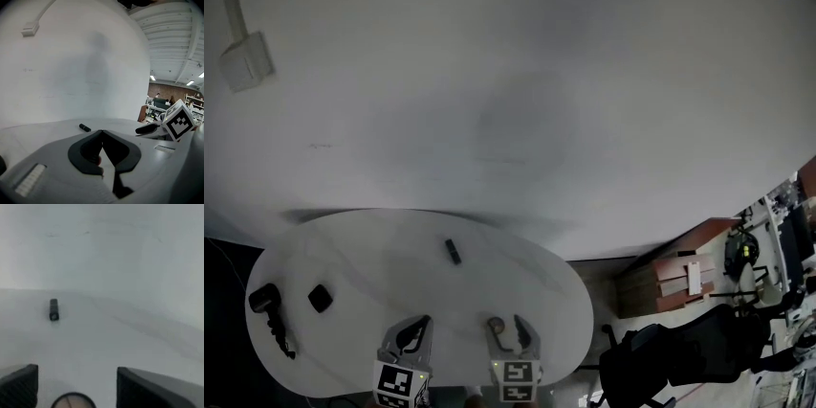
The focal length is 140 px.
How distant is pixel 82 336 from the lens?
26.0cm

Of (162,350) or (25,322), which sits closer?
(162,350)

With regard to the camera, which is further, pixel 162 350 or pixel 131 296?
pixel 131 296

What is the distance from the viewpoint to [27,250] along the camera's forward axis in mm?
400

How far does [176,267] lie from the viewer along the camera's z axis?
37.9 centimetres

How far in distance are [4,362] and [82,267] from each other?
1.041ft

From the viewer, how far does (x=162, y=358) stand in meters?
0.219

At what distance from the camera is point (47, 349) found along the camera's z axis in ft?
0.738

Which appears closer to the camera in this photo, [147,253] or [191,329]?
[191,329]

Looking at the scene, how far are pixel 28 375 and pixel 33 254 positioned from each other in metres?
0.425

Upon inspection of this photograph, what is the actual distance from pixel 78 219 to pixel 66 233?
2.03 inches

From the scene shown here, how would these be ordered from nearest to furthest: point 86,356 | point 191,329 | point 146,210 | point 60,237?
point 86,356 → point 191,329 → point 146,210 → point 60,237

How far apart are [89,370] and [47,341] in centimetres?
9.5

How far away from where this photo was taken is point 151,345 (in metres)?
0.244

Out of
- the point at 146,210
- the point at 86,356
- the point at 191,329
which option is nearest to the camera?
the point at 86,356

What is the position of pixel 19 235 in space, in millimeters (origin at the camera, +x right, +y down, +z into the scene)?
(-260, -226, 378)

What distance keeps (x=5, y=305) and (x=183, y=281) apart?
51.9cm

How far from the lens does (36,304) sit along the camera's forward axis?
1.191 ft

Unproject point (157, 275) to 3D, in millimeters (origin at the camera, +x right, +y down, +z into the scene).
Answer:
(156, -83, 394)

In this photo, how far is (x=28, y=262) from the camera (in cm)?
41.6

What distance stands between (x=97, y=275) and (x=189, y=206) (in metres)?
0.316

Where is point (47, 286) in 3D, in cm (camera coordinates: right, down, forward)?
(-17.8, -6.3, 44.8)

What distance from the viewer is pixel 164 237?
1.141ft
